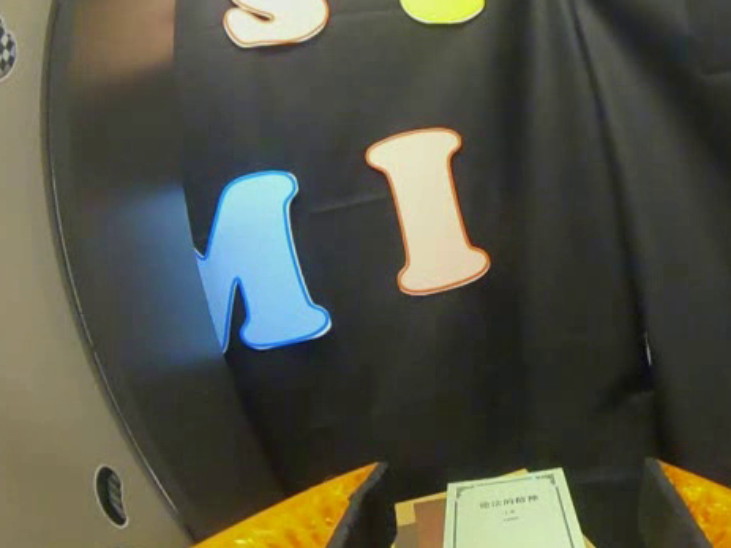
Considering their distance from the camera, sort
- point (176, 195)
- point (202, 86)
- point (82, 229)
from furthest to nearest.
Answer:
point (202, 86)
point (176, 195)
point (82, 229)

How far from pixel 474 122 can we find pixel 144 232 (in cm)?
62.0

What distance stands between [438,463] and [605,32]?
97.6 centimetres

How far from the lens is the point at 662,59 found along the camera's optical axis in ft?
2.223

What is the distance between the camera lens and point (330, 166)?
817 mm

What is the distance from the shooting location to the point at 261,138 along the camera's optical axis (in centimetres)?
79.3

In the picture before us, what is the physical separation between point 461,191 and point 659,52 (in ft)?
1.489

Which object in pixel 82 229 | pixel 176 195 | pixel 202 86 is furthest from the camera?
pixel 202 86

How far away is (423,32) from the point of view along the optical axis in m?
0.829

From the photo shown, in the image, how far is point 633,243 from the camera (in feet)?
2.481

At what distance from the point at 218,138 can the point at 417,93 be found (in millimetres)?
351

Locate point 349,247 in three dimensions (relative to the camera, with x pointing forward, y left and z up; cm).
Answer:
(82.4, 2.7, 4.9)

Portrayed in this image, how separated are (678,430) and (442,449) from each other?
0.428m

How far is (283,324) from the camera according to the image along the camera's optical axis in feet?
2.632

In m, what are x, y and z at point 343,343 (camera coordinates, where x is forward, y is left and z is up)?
(0.831, 0.040, -0.129)

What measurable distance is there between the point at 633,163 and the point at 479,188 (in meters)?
0.275

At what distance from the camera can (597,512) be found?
808mm

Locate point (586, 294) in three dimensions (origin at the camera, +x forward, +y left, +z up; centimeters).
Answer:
(81.8, -38.5, -4.3)

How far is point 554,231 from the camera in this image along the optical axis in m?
0.823

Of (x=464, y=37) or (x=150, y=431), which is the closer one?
(x=150, y=431)

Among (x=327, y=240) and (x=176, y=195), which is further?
(x=327, y=240)

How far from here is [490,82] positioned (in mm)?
833

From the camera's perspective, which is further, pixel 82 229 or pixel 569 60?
pixel 569 60
